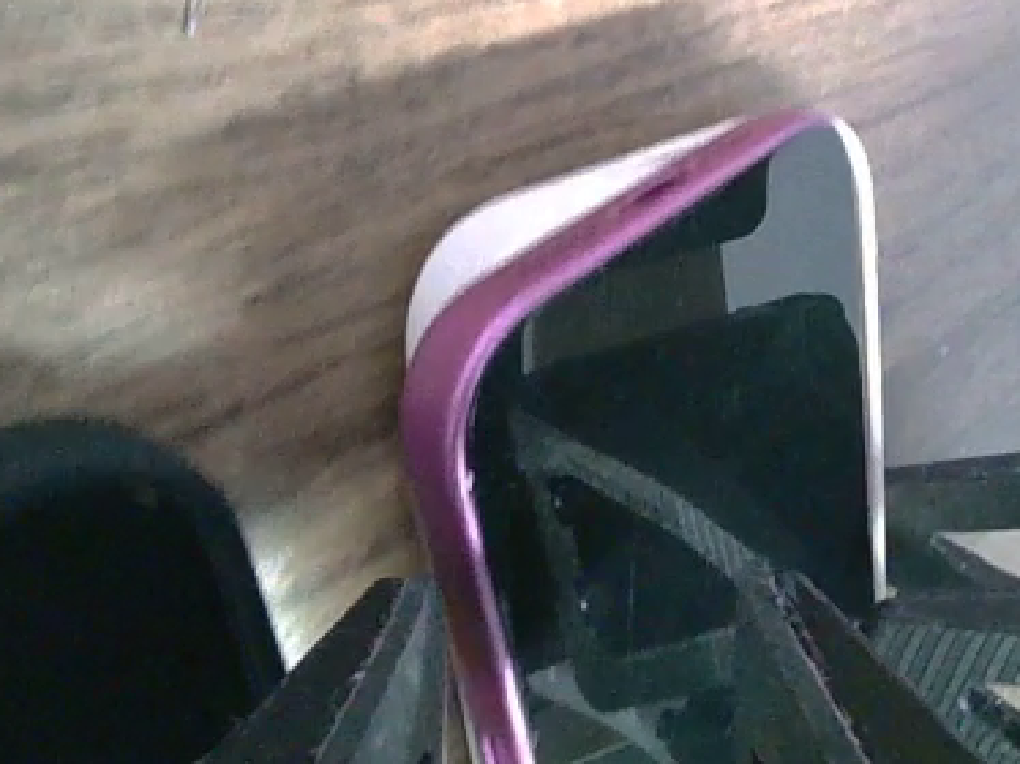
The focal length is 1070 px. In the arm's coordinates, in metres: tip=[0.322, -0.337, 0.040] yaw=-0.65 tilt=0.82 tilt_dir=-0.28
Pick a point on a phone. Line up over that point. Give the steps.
Phone: at (805, 227)
Spot straight below the gripper: (491, 588)
Gap right in the image ≈ 0.045 m
Gap up in the image ≈ 0.032 m
Image right, in the arm's axes = (cos(yaw), sin(yaw)) = (cos(-0.65), sin(-0.65)) = (0.796, -0.605)
Image up, in the arm's axes = (-sin(yaw), cos(yaw)) = (0.605, 0.796)
Move = gap right × image right + gap up × image up = 0.045 × (0.796, -0.605) + 0.032 × (0.605, 0.796) = (0.055, -0.002) m
Goal = tip + move = (0.322, -0.337) + (0.055, -0.002) = (0.377, -0.339) m
Distance to move = √(0.055² + (-0.002)²) = 0.055 m
Already lined up (within 0.02 m)? 0.055 ≥ 0.02, so no
